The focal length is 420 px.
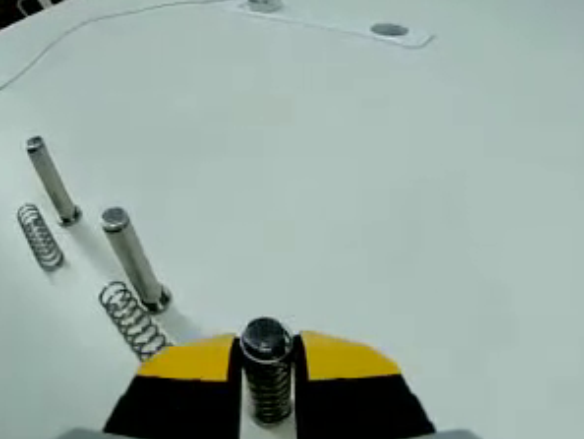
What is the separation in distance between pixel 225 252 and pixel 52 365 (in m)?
0.104

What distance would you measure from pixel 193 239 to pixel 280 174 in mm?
68

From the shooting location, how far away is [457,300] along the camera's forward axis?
0.179m

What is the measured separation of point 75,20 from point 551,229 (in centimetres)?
68.9

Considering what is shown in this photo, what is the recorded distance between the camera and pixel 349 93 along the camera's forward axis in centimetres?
31.3

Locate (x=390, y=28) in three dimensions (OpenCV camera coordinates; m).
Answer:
(0.110, -0.204, 0.409)

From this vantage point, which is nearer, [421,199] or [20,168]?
[421,199]

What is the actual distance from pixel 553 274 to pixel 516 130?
128 millimetres

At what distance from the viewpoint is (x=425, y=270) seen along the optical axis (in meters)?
0.193

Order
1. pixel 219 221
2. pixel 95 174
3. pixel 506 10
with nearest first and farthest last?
1. pixel 219 221
2. pixel 95 174
3. pixel 506 10

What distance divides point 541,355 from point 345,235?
0.116 meters

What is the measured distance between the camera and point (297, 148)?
0.268 m

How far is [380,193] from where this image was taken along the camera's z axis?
232 millimetres

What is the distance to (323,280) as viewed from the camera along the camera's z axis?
7.63 inches

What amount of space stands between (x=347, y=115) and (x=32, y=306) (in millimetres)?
240

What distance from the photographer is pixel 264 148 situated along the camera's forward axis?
0.886ft

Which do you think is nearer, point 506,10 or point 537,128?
point 537,128

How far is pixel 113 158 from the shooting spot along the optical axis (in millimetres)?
274

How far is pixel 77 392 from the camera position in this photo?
0.154m

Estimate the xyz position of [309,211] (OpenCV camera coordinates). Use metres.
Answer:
(0.010, -0.004, 0.227)

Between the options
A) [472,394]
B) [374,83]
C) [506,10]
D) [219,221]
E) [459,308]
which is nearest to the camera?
[472,394]

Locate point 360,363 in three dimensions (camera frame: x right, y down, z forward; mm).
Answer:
(16, 34, 93)

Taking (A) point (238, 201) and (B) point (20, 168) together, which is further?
(B) point (20, 168)
